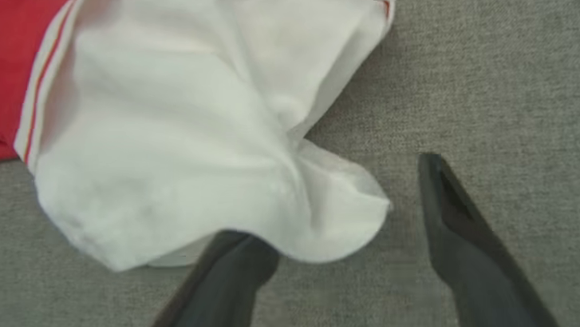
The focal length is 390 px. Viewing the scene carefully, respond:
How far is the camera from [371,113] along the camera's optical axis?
13.0 cm

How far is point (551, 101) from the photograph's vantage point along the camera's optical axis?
11.1 cm

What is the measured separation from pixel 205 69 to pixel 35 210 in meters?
0.12

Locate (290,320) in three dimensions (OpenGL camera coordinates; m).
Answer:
(0.001, -0.050, -0.131)

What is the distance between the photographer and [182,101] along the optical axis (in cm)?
10.7

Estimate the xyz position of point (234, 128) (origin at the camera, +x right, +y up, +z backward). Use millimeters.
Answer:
(-13, 9, -101)

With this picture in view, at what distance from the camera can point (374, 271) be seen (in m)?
0.12

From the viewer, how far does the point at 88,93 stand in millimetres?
124

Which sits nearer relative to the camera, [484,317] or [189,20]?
[484,317]

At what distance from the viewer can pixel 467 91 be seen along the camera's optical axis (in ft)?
0.39

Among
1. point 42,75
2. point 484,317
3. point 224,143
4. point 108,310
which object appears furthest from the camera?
point 108,310

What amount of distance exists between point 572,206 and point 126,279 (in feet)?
0.50

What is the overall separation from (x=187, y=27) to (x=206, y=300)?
7.1 centimetres

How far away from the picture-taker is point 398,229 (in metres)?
0.12

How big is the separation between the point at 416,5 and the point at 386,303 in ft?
0.33

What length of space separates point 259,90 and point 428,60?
61mm

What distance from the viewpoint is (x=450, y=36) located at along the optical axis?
0.12m

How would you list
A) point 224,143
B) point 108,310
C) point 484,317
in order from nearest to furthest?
point 484,317 < point 224,143 < point 108,310

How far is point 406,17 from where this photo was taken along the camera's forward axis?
0.13 metres

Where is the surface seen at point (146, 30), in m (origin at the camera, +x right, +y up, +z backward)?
(-0.040, 0.037, -0.114)

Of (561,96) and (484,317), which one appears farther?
(561,96)

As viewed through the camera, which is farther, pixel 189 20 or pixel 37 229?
pixel 37 229

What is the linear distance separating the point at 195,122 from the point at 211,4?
0.03 meters
